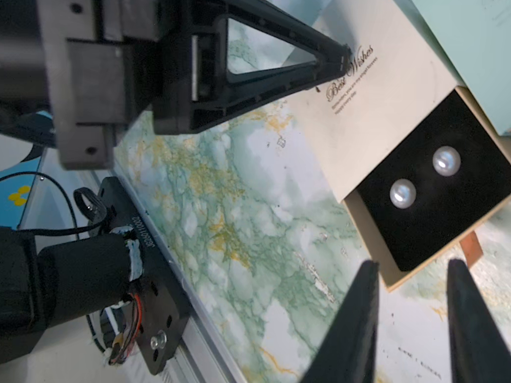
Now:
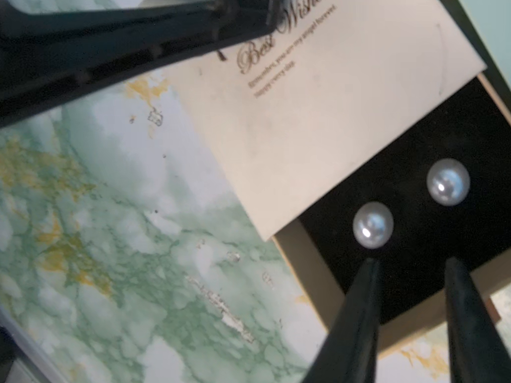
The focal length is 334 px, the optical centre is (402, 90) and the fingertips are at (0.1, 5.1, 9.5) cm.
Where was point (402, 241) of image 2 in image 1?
[421, 204]
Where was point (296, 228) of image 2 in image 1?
[356, 196]
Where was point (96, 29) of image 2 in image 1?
[262, 78]
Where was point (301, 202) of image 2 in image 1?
[358, 177]
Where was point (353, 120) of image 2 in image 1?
[386, 123]
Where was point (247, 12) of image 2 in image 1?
[330, 64]
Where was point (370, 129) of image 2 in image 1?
[396, 128]
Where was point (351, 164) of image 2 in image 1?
[386, 151]
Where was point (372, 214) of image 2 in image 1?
[401, 186]
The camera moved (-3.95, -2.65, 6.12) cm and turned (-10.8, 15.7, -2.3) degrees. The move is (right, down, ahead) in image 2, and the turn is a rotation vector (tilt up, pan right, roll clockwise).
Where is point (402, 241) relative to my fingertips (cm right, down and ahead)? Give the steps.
Same point in image 1: (421, 204)
Lens distortion: small
Corrected for the turn = (421, 204) rotated by (10.8, -15.7, 2.3) degrees = (326, 138)
Disparity in y = 138 - 241 = -103 px
Pixels from centre = 138 - 90 = 48 px
Depth = (focal length · move down - pixels from centre · move ahead) / disparity = (334 · (-2.65) - 48 · 6.12) / (-103) = (-885.1 - 293.76) / (-103) = -1178.86 / (-103) = 11.4 cm
Right of the camera ≈ 0.0 cm
Down from the camera ≈ 4.9 cm
Offset = (right, down, depth) - fingertips = (0.0, 4.9, 11.4) - (0.1, 5.1, 9.5) = (-0.1, -0.2, 1.9) cm
Between the fingers? no
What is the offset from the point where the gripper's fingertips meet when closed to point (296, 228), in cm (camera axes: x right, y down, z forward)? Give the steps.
Same point in image 1: (356, 196)
Lens distortion: small
Corrected for the turn = (356, 196) rotated by (10.8, -15.7, 2.3) degrees = (257, 131)
Disparity in y = 131 - 228 = -97 px
Pixels from centre = 131 - 90 = 41 px
Depth = (focal length · move down - pixels from centre · move ahead) / disparity = (334 · (-2.65) - 41 · 6.12) / (-97) = (-885.1 - 250.92) / (-97) = -1136.02 / (-97) = 11.7 cm
Right of the camera ≈ -3.8 cm
Down from the camera ≈ 4.6 cm
Offset = (right, down, depth) - fingertips = (-3.8, 4.6, 11.7) - (0.1, 5.1, 9.5) = (-3.9, -0.5, 2.2) cm
Between the fingers? no
